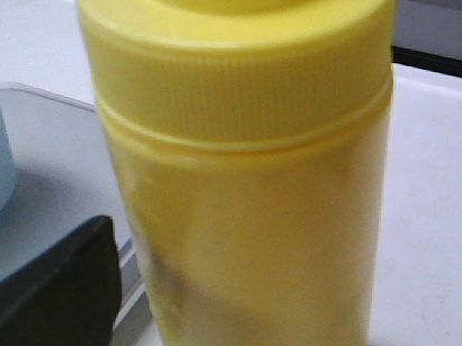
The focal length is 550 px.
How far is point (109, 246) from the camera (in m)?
0.107
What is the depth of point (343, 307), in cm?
13.4
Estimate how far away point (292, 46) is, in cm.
8.8
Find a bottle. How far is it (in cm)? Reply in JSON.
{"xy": [236, 24], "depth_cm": 9.0}
